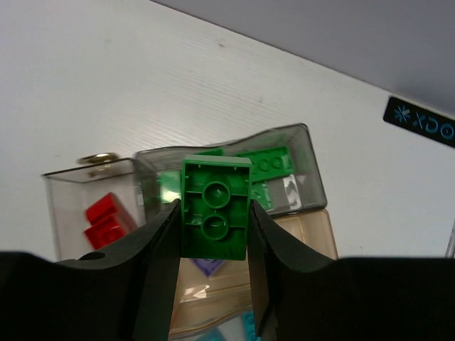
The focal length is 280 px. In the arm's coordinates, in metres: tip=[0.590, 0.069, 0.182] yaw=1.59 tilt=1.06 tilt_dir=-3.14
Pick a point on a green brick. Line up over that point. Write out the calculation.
Green brick: at (215, 181)
Where the gripper would land: (215, 205)
Offset right in the image ≈ 0.000 m
Offset up in the image ≈ 0.009 m
Image right, in the arm's axes = (cos(yaw), sin(yaw)) = (cos(1.59), sin(1.59)) = (-0.019, 1.000)
Image up, in the arm's axes = (-sin(yaw), cos(yaw)) = (-1.000, -0.019)
Move = offset right · image right + offset up · image up = 0.000 · (-0.019, 1.000) + 0.009 · (-1.000, -0.019) = (-0.009, 0.000) m
Goal = tip + move = (0.590, 0.069) + (-0.009, 0.000) = (0.581, 0.069) m
Distance to move = √((-0.009)² + 0.000²) = 0.009 m
Lined up already (within 0.02 m)? 0.009 < 0.02, so yes
